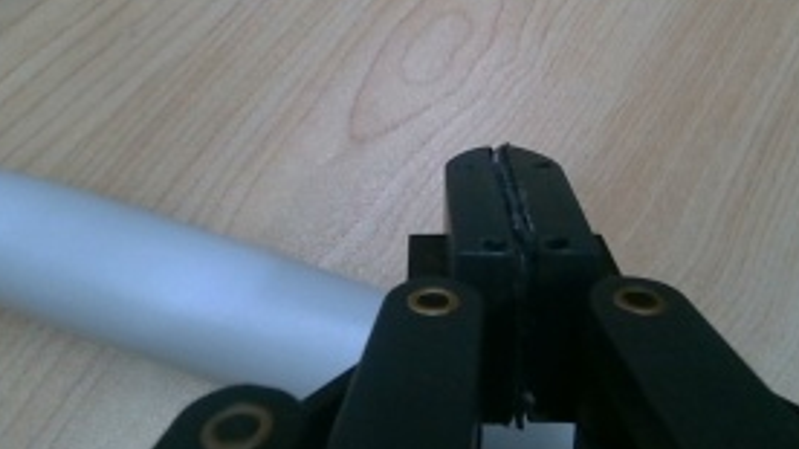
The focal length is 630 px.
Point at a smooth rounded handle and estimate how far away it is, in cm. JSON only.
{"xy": [105, 265], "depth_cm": 10.9}
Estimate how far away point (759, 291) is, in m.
0.135
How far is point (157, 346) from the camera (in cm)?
10.8
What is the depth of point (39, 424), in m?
0.113
